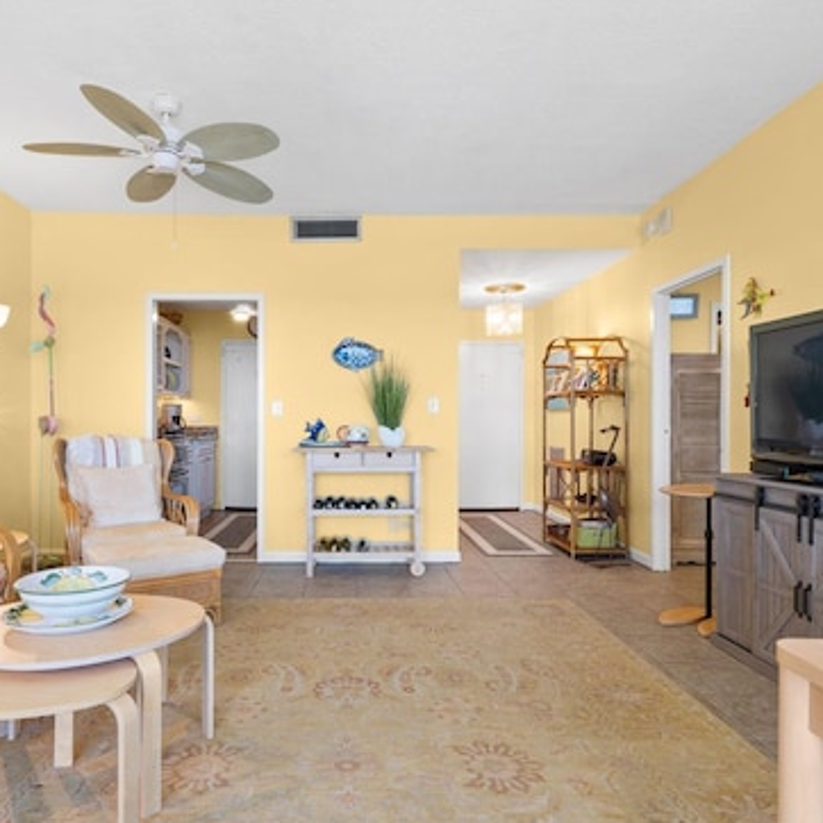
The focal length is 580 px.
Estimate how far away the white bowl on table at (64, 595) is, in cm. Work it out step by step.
Edge pixels: (15, 588), (129, 577)
Real size: about 34.5 cm
Apparent size = sqrt((129 - 15)^2 + (588 - 577)^2) = 115 px
Distance from the camera = focal length * real size / apparent size = 580 * 34.5 / 115 = 174.0 cm
